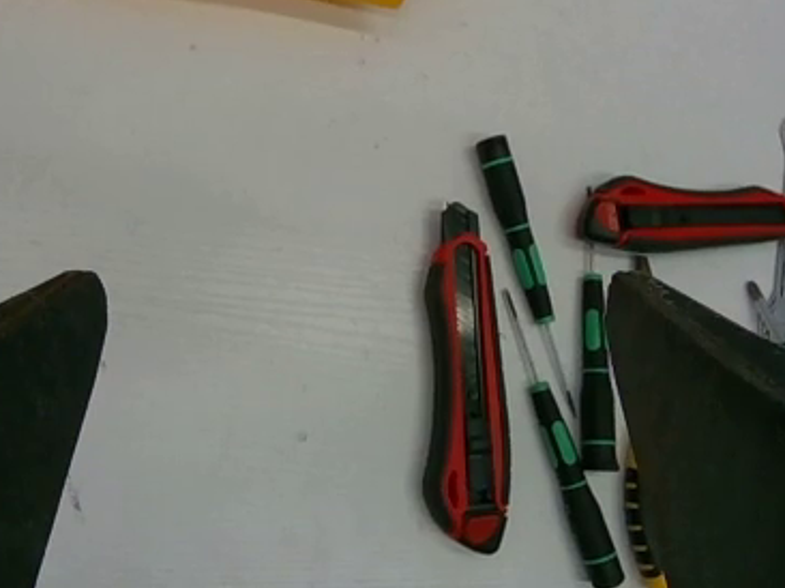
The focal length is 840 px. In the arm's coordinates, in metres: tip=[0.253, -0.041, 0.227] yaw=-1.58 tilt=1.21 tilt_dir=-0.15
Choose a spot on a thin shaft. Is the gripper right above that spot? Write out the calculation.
Thin shaft: pixel (511, 303)
Spot straight below the gripper: (195, 385)
Gap right in the picture ~ 0.153 m
Gap up in the picture ~ 0.042 m
Picture right, in the arm's axes = (cos(yaw), sin(yaw)) = (cos(-1.58), sin(-1.58)) = (-0.009, -1.000)
Picture up, in the arm's axes = (-sin(yaw), cos(yaw)) = (1.000, -0.009)
Move = gap right * picture right + gap up * picture up = 0.153 * (-0.009, -1.000) + 0.042 * (1.000, -0.009) = (0.041, -0.153) m
New position = tip + move = (0.253, -0.041) + (0.041, -0.153) = (0.294, -0.194) m
Distance to move = sqrt(0.041**2 + (-0.153)**2) = 0.158 m
Lined up (within 0.02 m)? 0.158 >= 0.02, so no
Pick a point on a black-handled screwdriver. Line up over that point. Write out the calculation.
Black-handled screwdriver: pixel (582, 507)
Spot straight below the gripper: (195, 385)
Gap right in the picture ~ 0.181 m
Gap up in the picture ~ -0.054 m
Picture right, in the arm's axes = (cos(yaw), sin(yaw)) = (cos(-1.58), sin(-1.58)) = (-0.009, -1.000)
Picture up, in the arm's axes = (-sin(yaw), cos(yaw)) = (1.000, -0.009)
Move = gap right * picture right + gap up * picture up = 0.181 * (-0.009, -1.000) + (-0.054) * (1.000, -0.009) = (-0.056, -0.181) m
New position = tip + move = (0.253, -0.041) + (-0.056, -0.181) = (0.197, -0.222) m
Distance to move = sqrt((-0.056)**2 + (-0.181)**2) = 0.189 m
Lined up before the move (within 0.02 m)? 0.189 >= 0.02, so no
